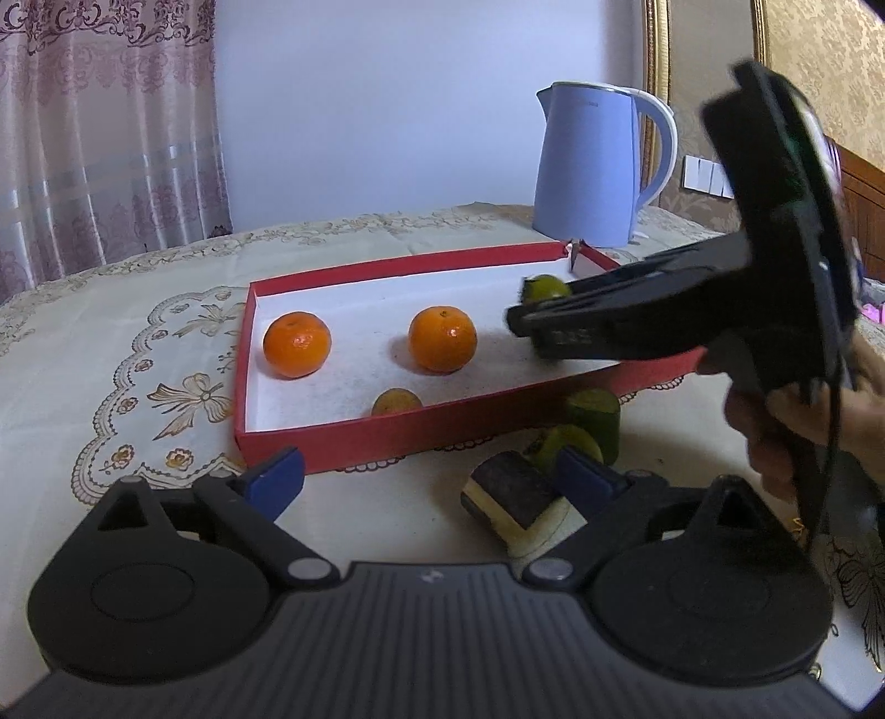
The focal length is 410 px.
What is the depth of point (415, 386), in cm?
25.2
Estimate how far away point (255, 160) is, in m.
1.077
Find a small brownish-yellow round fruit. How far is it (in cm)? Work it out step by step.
Location: (394, 400)
Edge pixels: (374, 404), (417, 396)
Size in the image = √((417 − 374)² + (404 − 396)²) = 44 px
Real size ≈ 2.2 cm
Distance = focal length × real size / size in the image = 410 × 2.2 / 44 = 20.5 cm
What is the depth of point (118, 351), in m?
0.283
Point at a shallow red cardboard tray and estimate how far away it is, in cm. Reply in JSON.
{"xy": [336, 445], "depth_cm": 18.3}
